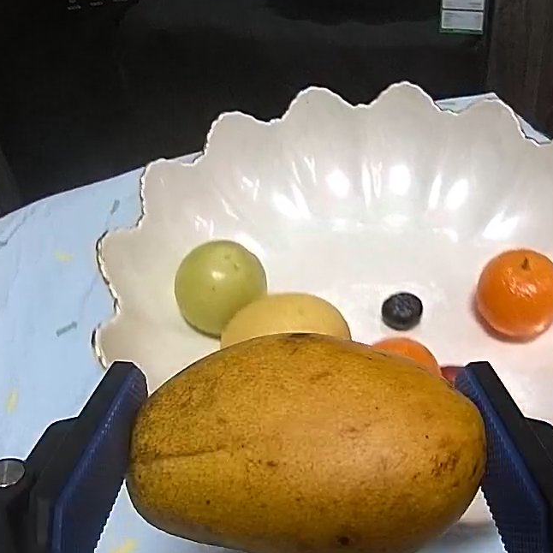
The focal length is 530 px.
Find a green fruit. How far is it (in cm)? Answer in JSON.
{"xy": [222, 277], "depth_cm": 25.5}
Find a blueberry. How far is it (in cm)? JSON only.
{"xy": [402, 308], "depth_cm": 27.2}
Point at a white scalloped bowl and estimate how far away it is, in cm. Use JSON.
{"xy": [355, 204], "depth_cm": 34.0}
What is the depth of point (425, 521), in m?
0.082
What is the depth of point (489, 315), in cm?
25.8
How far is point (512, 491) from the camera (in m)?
0.079
